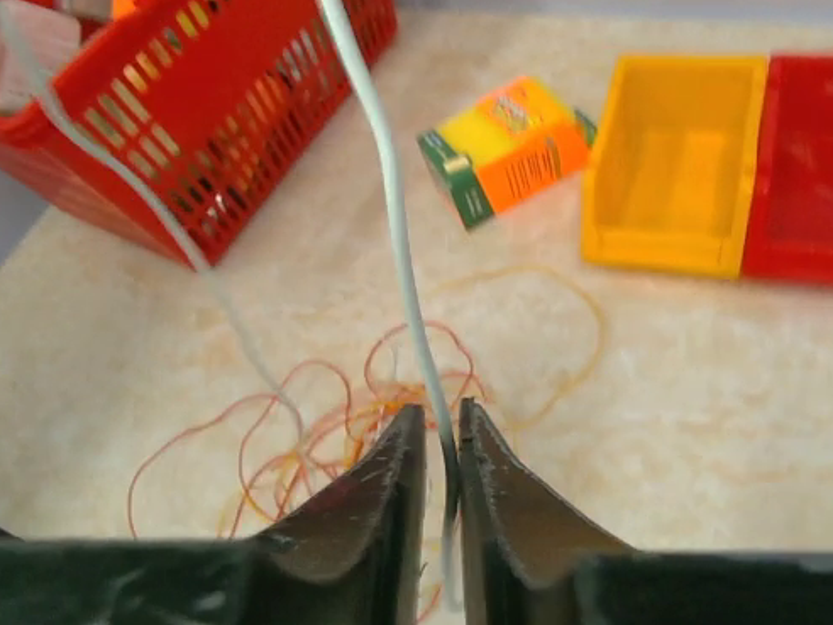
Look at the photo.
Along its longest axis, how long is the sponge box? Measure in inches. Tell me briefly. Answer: Approximately 5.2 inches.
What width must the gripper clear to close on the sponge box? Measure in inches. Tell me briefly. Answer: roughly 3.7 inches
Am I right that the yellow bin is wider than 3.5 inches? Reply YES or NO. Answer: YES
